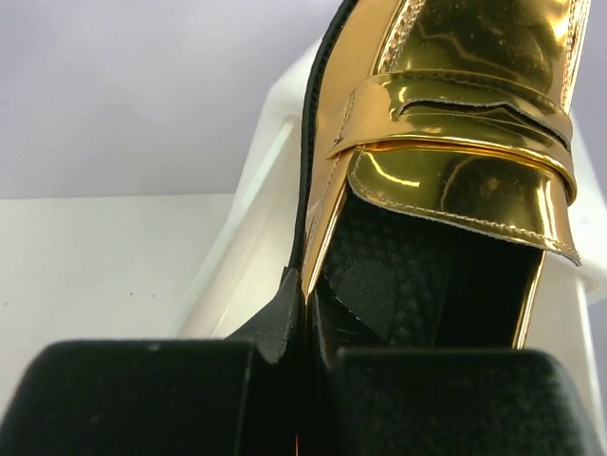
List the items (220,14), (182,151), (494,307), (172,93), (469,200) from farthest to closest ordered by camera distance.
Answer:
(182,151) > (172,93) > (220,14) > (494,307) > (469,200)

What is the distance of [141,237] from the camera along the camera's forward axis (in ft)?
2.281

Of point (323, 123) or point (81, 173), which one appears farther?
point (81, 173)

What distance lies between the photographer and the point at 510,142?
11.4 centimetres

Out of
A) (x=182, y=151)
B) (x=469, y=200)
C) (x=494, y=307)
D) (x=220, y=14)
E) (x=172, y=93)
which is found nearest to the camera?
(x=469, y=200)

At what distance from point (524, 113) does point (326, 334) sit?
0.318 ft

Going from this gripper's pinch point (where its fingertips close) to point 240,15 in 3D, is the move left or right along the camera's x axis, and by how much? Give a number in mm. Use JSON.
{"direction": "left", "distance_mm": 94}

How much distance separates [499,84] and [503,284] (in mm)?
70

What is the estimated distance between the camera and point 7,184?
624 millimetres

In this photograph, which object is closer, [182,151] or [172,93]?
[172,93]

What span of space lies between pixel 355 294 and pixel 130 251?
0.620 m

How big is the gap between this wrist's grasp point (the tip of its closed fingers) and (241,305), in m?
0.247

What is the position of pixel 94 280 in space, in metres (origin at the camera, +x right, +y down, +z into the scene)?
(-0.360, 0.086, 0.619)

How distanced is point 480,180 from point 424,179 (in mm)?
17

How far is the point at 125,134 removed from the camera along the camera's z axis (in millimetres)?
617

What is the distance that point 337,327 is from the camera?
8.8 cm

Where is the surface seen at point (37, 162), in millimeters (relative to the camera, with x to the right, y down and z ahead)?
(-449, -110, 607)

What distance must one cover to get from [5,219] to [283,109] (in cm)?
60.1

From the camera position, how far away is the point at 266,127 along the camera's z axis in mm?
309

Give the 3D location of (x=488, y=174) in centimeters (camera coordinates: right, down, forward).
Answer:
(5.4, -1.7, 11.2)

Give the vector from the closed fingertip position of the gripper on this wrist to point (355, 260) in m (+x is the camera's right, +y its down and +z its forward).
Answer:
(0.022, -0.005, 0.010)

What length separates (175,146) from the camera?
67.0 cm

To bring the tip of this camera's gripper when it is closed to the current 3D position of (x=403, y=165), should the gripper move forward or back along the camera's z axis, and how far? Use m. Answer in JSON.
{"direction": "back", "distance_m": 0.034}

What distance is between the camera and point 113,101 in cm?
56.0

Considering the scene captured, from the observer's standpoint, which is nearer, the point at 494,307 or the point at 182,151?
the point at 494,307

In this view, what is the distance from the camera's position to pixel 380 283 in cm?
15.8

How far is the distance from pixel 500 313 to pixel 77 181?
0.730 metres
